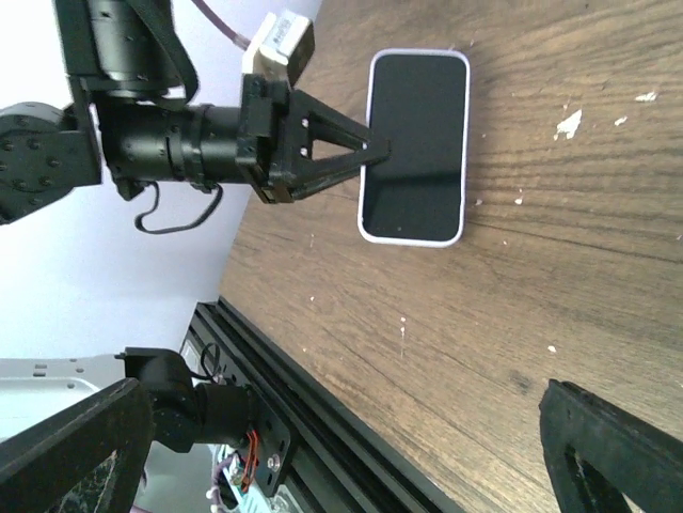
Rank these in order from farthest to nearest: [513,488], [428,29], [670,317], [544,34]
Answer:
1. [428,29]
2. [544,34]
3. [513,488]
4. [670,317]

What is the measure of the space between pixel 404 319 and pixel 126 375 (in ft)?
0.857

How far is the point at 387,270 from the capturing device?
371 millimetres

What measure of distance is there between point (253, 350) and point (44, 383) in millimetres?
248

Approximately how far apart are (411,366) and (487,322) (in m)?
0.072

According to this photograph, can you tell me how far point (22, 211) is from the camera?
0.270 metres

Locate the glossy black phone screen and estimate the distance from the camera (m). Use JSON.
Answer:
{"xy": [417, 138], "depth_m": 0.312}

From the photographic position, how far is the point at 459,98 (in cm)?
31.2

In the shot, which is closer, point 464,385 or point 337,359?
point 464,385

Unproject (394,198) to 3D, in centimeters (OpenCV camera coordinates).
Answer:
(4.1, -4.3, 30.9)

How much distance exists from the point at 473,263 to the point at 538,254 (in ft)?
0.158

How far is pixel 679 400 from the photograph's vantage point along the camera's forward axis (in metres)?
0.191

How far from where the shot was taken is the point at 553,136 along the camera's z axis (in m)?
0.279

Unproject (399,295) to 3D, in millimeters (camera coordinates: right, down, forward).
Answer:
(51, 33, 351)

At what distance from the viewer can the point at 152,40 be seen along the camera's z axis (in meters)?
0.262

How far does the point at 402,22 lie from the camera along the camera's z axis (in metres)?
0.467

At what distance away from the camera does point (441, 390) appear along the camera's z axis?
293 millimetres

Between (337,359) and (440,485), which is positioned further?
(337,359)
